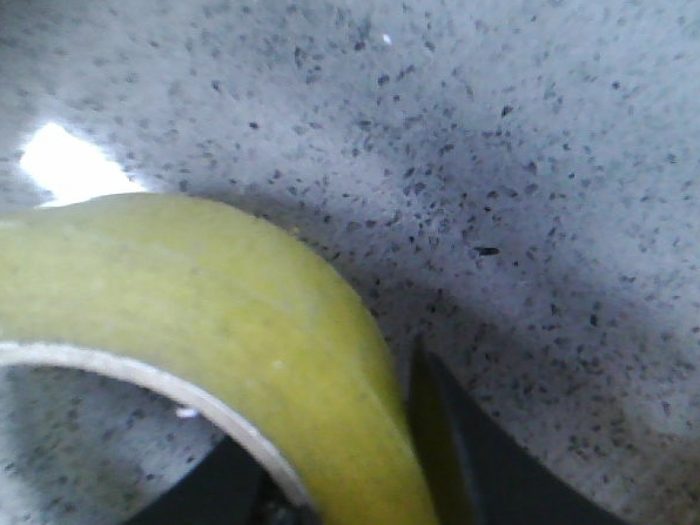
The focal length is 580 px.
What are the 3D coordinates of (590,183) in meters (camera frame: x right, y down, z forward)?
(0.064, -0.021, 0.155)

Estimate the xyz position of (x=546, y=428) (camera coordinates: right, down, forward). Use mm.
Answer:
(54, 45, 161)

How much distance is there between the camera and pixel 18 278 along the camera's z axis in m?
0.075

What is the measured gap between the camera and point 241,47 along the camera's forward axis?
0.148 meters

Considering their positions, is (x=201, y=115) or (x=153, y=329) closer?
(x=153, y=329)

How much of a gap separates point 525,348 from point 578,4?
9.2 centimetres

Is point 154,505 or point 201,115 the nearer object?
point 154,505

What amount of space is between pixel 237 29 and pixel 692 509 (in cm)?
18.0

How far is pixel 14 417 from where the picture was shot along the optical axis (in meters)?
0.154

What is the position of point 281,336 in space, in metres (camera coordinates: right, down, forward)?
(-0.009, 0.010, 0.077)

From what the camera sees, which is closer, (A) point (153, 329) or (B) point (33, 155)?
(A) point (153, 329)

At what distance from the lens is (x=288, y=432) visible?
2.99 inches

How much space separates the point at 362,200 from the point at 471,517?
0.097 metres

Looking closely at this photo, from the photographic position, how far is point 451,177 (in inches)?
6.04

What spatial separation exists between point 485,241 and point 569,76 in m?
0.048

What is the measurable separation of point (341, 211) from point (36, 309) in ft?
0.294

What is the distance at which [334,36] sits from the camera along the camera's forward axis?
14.9cm

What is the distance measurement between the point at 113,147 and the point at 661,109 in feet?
0.474

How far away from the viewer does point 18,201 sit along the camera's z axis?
0.487 feet

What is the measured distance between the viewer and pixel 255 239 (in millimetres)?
89

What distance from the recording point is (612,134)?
0.155 metres
